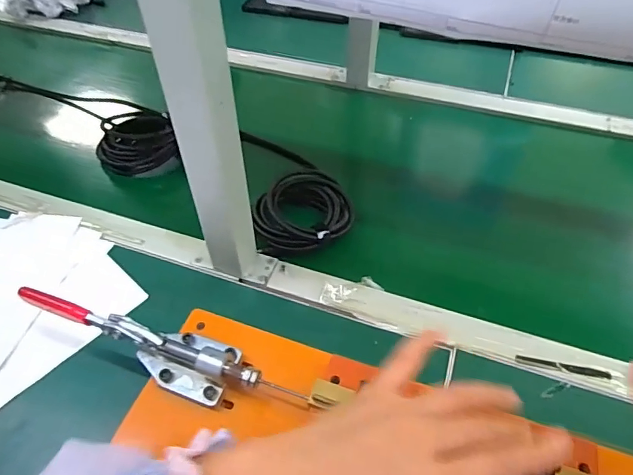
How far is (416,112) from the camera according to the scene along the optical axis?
5.379ft

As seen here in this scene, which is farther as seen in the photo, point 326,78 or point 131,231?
point 326,78

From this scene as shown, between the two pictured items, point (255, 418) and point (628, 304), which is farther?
point (628, 304)

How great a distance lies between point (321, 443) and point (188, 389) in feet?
0.468

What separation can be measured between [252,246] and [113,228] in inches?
7.68

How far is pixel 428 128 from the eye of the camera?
5.474ft

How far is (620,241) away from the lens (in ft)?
5.363

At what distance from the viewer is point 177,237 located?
1.848 ft

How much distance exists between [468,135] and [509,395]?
1.523m

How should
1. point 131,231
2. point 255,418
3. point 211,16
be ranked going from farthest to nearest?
point 131,231
point 255,418
point 211,16

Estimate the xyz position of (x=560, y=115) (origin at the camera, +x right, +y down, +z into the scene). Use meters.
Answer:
(0.383, -0.191, 0.714)

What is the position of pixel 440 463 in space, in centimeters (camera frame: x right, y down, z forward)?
(6.7, 12.2, 24.5)

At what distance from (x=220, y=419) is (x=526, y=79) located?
870 mm

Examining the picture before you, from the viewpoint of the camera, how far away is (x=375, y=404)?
0.275 m

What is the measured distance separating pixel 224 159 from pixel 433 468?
0.937 ft

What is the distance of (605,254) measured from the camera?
1.665 metres

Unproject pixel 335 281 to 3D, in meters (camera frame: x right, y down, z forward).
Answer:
(0.021, 0.050, 0.519)

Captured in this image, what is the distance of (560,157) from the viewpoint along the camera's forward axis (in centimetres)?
163.2

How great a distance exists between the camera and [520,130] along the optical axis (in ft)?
5.326

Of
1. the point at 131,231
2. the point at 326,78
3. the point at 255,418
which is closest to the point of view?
the point at 255,418

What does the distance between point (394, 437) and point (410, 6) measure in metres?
0.260

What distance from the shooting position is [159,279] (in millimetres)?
532

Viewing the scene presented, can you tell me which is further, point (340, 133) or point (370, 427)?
point (340, 133)
